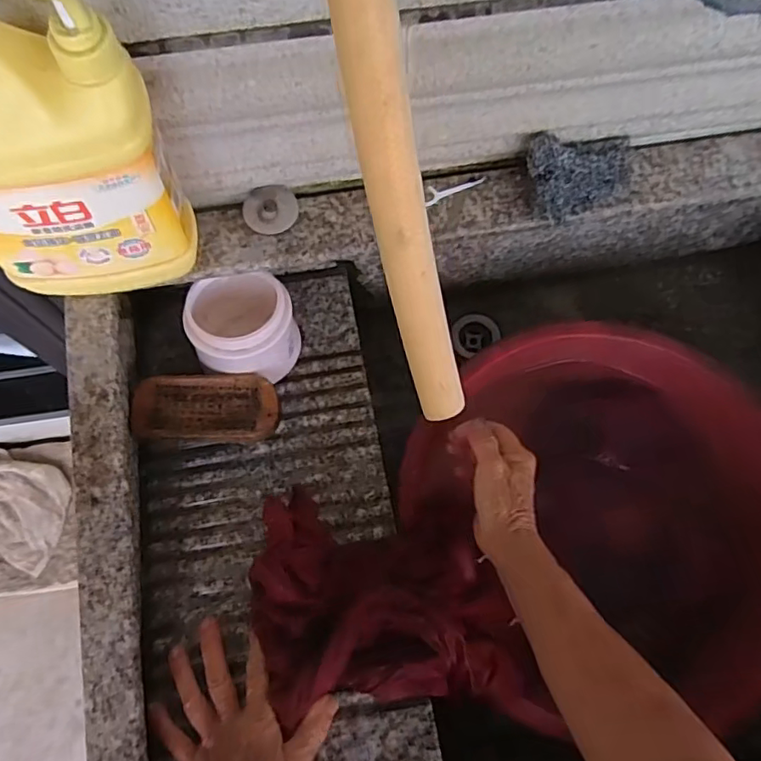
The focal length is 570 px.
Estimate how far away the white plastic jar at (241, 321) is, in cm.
52.7
